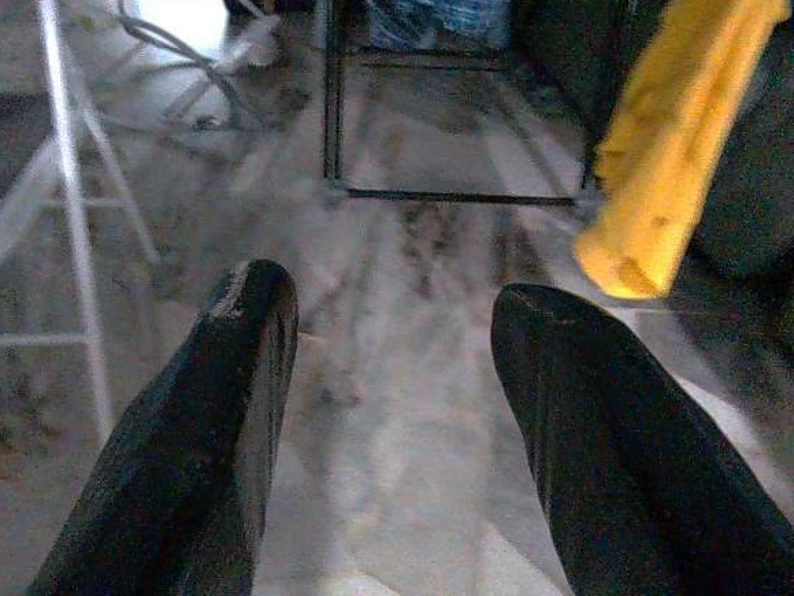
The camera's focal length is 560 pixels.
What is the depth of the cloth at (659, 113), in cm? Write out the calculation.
Physical size ≈ 13.4 cm
Edges: (621, 97), (724, 142)
Size in pixels = √((724 - 621)² + (142 - 97)²) = 112 px
Depth = focal length × physical size / size in pixels = 560 × 13.4 / 112 = 67.0 cm
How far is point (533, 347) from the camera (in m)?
0.08
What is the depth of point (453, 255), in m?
1.07
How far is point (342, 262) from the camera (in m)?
1.04
